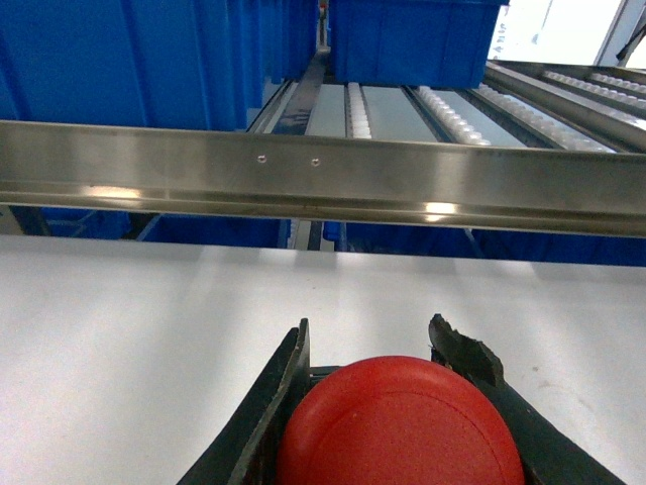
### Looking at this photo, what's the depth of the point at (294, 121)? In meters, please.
0.514 m.

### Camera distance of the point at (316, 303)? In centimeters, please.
47.7 cm.

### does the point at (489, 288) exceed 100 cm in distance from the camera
No.

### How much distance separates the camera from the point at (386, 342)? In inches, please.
17.3 in.

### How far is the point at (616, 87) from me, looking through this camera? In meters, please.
1.082 m.

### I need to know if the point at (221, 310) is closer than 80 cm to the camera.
Yes.

